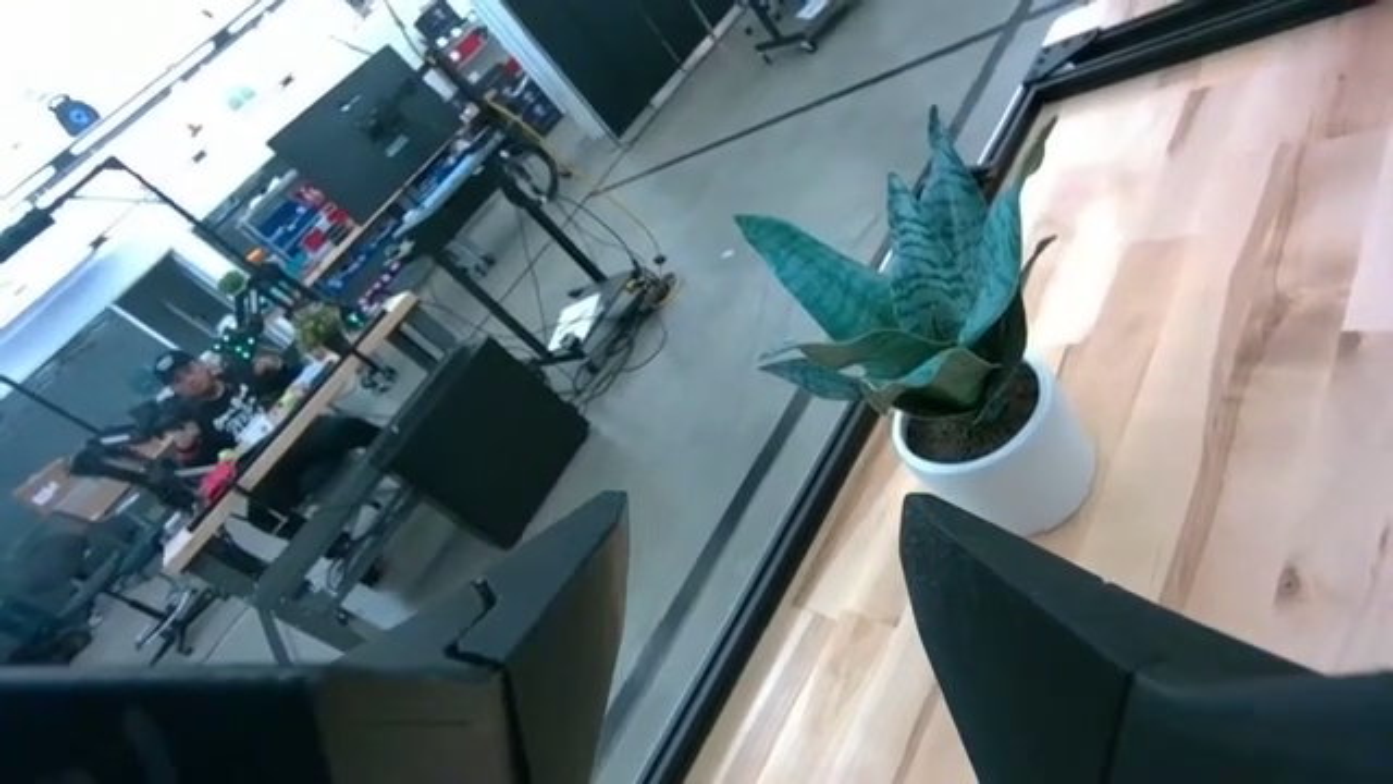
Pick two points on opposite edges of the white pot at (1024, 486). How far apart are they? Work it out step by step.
True size ~ 9.1 cm
Edge pixels: (929, 489), (1079, 425)
Size in the image = sqrt((1079 - 929)**2 + (489 - 425)**2) = 163 px
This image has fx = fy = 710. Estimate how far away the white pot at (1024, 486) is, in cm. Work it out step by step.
Depth = focal length * true size / size in the image = 710 * 9.1 / 163 = 39.6 cm
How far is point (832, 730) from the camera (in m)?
0.42
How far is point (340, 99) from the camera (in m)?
2.51
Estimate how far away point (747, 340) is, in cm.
245.5
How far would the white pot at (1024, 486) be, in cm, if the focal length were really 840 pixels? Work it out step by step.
Depth = focal length * true size / size in the image = 840 * 9.1 / 163 = 46.9 cm
